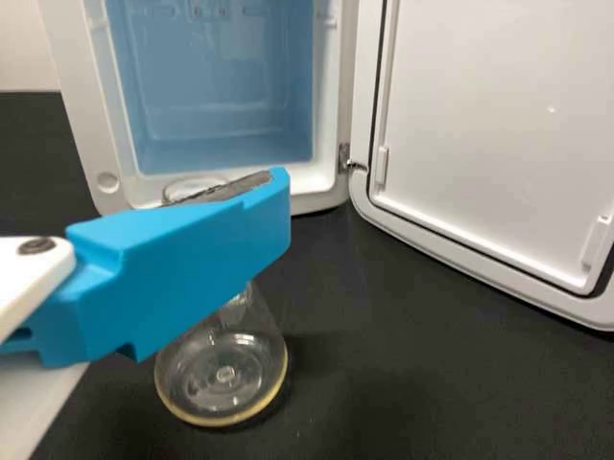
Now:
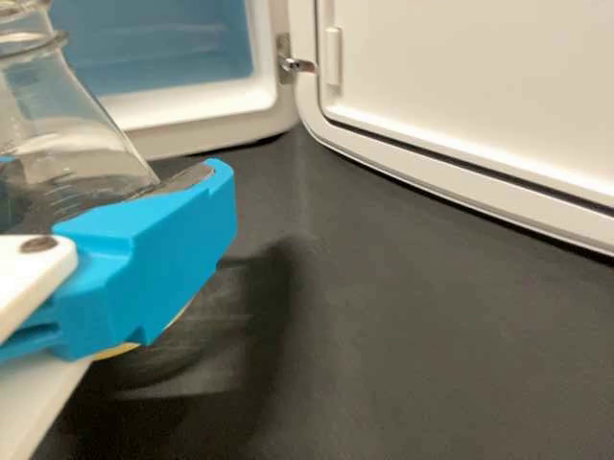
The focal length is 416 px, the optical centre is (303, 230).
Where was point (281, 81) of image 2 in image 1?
[338, 172]
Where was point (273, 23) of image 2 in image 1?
[339, 134]
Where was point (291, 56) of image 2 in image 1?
[349, 158]
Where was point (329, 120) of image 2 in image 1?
[374, 205]
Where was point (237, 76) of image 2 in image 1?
[298, 159]
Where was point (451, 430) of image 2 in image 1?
[459, 411]
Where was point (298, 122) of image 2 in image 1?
[349, 201]
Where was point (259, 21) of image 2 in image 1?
[324, 128]
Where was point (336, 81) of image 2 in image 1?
[382, 181]
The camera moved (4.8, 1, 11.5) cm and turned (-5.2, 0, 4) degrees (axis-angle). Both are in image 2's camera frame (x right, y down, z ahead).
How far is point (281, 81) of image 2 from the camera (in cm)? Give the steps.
Match in image 1: (338, 172)
Lens distortion: small
With the camera's turn undone = (338, 172) rotated by (5.2, 0, -4) degrees = (333, 131)
Disparity in x = 333 − 281 = 52 px
Pixels from centre = 333 − 303 = 30 px
Depth = (focal length × move right − pixels from centre × move ahead) / disparity = (416 × 4.8 − 30 × 11.5) / 52 = (1996.8 − 345) / 52 = 1651.8 / 52 = 31.8 cm
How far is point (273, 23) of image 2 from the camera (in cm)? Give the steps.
Match in image 1: (339, 134)
Lens distortion: small
With the camera's turn undone = (339, 134) rotated by (5.2, 0, -4) degrees = (332, 91)
Disparity in y = 91 − 23 = 68 px
Pixels from centre = 91 − 230 = -139 px
Depth = (focal length × move down − pixels from centre × move ahead) / disparity = (416 × 1 − (-139) × 11.5) / 68 = (416 − (-1598.5)) / 68 = 2014.5 / 68 = 29.6 cm
